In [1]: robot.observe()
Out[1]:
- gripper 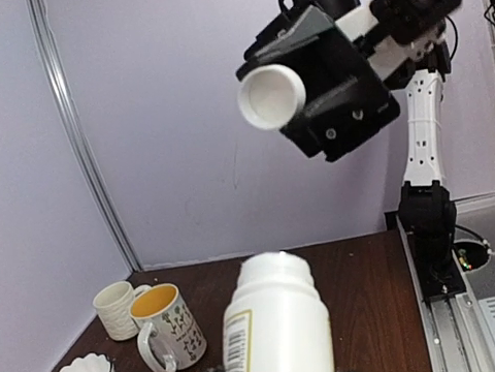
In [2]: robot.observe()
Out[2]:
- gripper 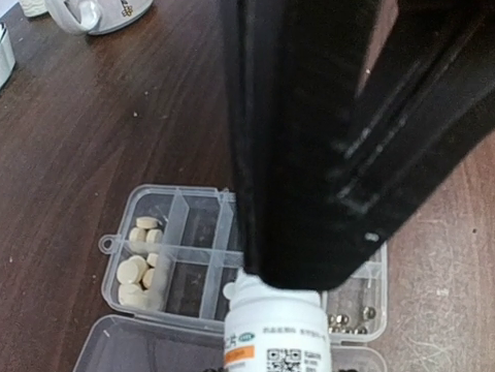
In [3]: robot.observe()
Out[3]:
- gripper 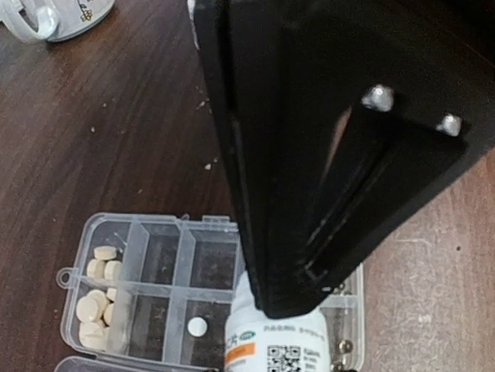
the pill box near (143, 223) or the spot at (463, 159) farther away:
the pill box near (143, 223)
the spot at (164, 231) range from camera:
0.163 m
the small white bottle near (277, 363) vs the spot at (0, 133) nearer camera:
the small white bottle near (277, 363)
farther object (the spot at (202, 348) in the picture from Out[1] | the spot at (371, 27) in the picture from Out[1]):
the spot at (202, 348) in the picture from Out[1]
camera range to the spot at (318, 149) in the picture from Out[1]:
0.208 m
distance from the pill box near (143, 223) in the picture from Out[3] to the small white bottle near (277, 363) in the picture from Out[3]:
0.102 m
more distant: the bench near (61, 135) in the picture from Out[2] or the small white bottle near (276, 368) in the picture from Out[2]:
the bench
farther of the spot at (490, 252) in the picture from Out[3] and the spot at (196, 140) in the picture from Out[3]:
the spot at (196, 140) in the picture from Out[3]
